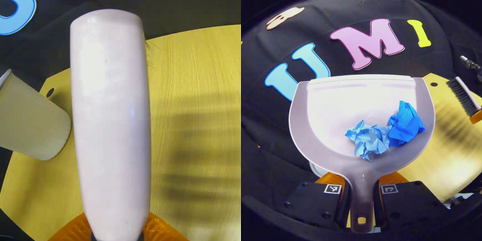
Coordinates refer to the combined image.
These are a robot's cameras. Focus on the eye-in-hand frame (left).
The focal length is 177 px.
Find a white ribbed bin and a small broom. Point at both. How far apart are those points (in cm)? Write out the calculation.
White ribbed bin: pixel (22, 122), depth: about 38.0 cm
Small broom: pixel (111, 122), depth: about 7.5 cm
Offset across the image: about 21.4 cm
Depth offset = 38.0 - 7.5 = 30.5 cm
Total distance = sqrt(offset across the image^2 + depth offset^2) = sqrt(21.4^2 + 30.5^2) = 37.3 cm
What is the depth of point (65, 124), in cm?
48.3
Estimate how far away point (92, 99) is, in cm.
7.5
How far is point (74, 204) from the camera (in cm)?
37.9
